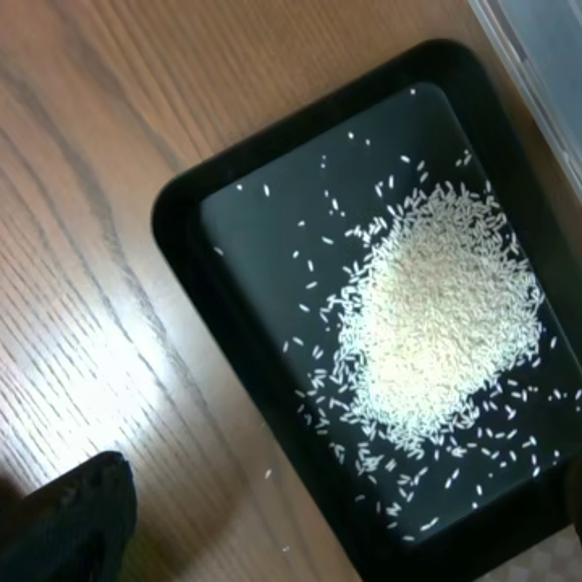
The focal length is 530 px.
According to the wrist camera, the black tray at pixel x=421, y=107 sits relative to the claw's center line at 0.035 meters up.
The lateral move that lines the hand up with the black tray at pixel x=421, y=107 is 0.042 meters to the right.
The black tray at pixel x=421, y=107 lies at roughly 0.300 meters from the camera.
